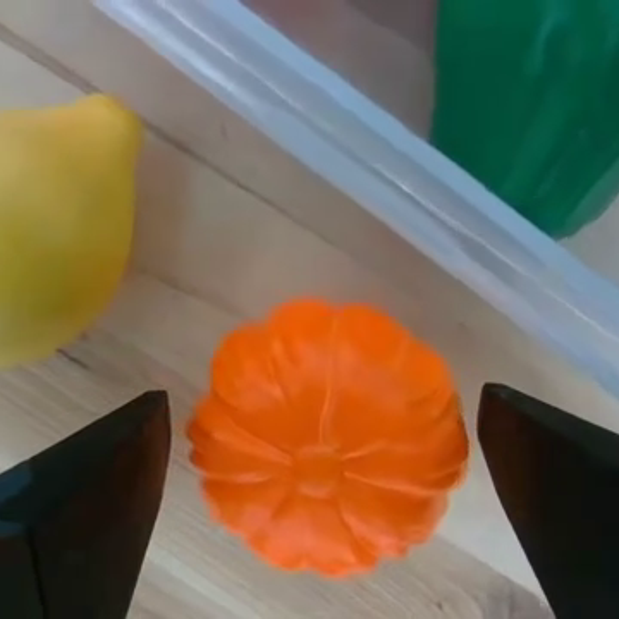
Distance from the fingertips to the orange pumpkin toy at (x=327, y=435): 0.7 in.
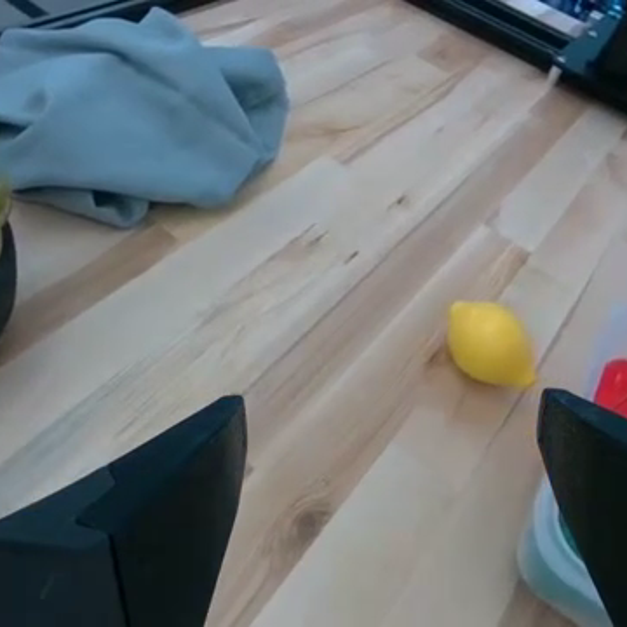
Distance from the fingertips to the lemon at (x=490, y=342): 8.6 in.
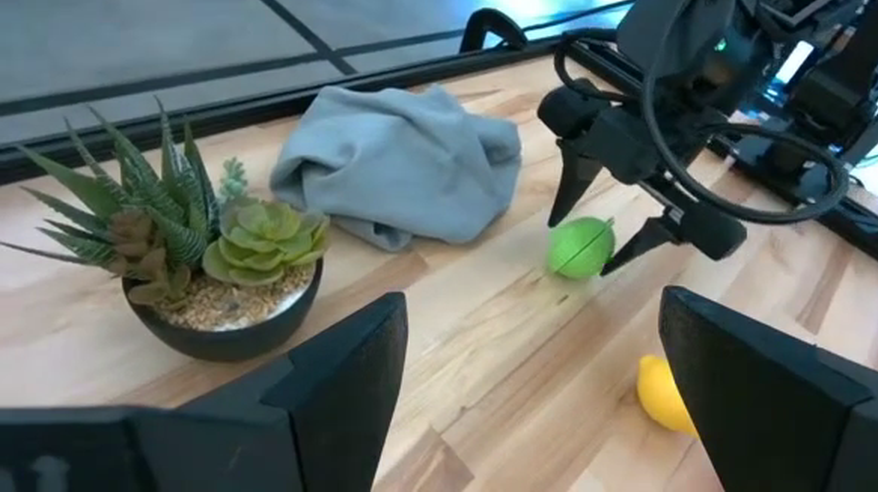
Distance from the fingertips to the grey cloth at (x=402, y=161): 11.8 in.
